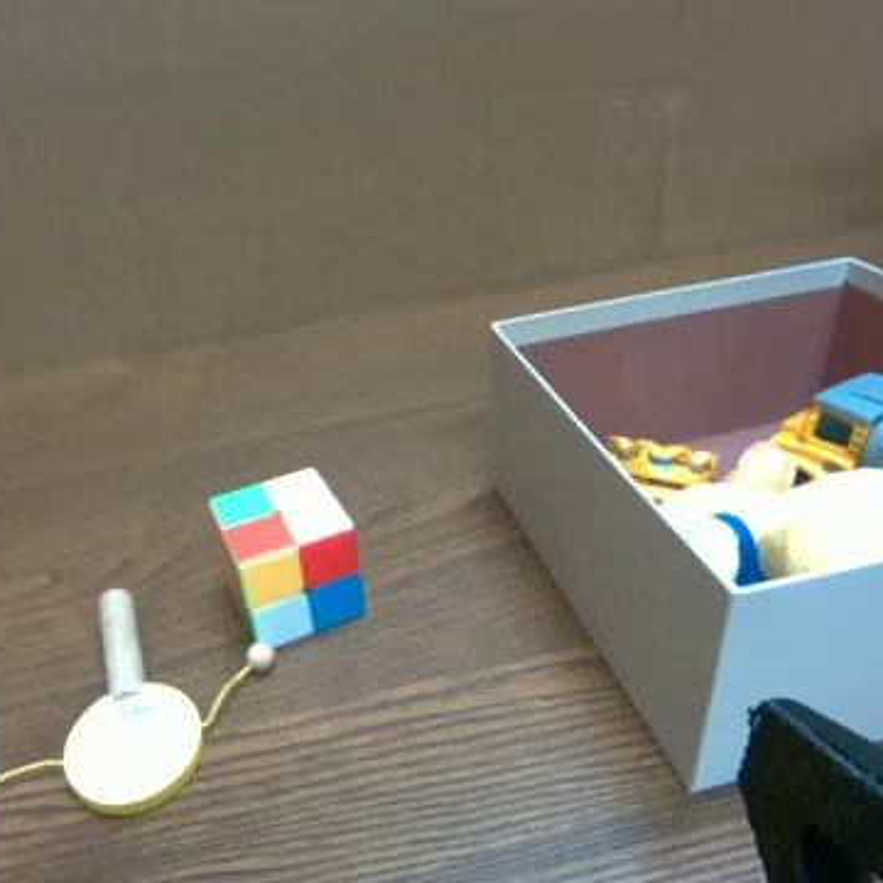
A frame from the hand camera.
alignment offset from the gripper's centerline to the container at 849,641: Right 14.7 cm / down 8.4 cm.
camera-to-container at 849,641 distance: 23.6 cm.
